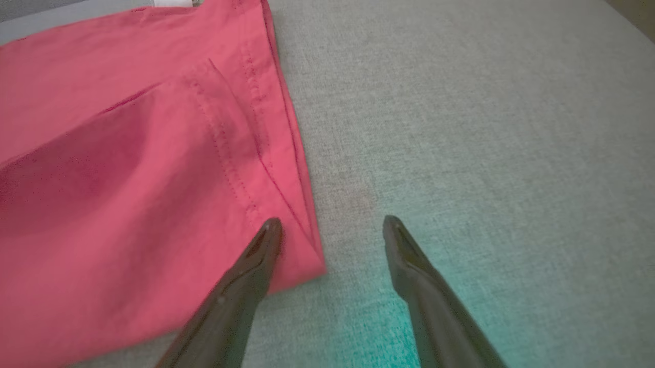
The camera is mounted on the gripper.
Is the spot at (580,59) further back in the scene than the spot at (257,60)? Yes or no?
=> Yes.
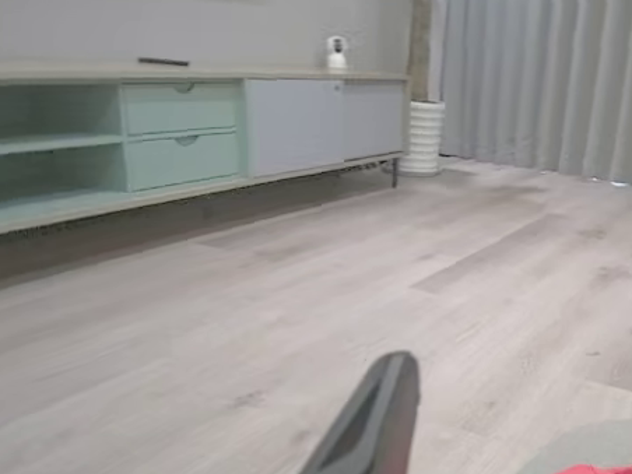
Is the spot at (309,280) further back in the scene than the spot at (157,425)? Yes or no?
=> Yes.
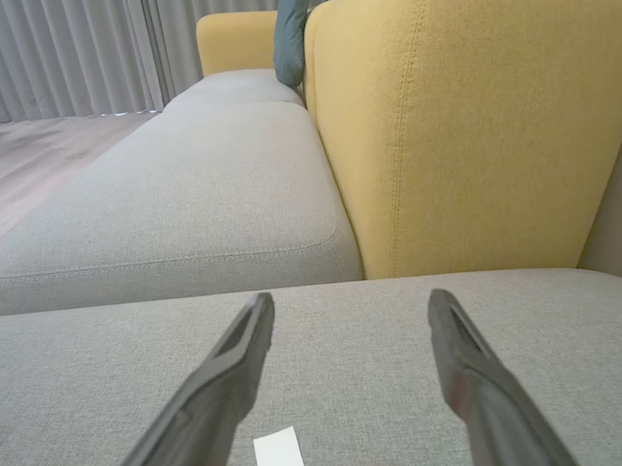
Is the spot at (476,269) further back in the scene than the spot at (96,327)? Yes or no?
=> Yes.
